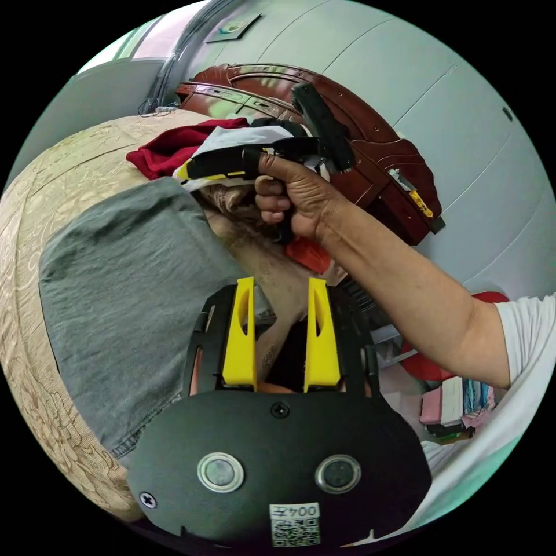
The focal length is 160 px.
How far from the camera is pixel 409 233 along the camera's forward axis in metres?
0.707

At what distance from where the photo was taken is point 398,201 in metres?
0.665

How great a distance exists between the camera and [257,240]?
0.389 meters

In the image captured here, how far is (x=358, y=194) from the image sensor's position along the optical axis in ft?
2.403

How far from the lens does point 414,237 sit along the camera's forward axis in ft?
2.284

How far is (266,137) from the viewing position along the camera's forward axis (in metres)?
0.291

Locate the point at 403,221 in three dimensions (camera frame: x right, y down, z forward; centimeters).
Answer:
(67.0, -33.3, 69.1)

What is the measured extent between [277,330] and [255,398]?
10.76 inches

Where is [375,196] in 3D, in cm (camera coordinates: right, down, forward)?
(50.5, -45.9, 70.0)

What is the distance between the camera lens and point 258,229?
0.385 metres

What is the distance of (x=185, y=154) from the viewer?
29.7 centimetres

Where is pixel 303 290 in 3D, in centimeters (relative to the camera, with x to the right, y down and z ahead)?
(6.2, 1.8, 41.6)

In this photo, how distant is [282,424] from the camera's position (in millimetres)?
42

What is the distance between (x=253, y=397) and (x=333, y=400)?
2.9 centimetres

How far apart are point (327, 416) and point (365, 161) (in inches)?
40.24
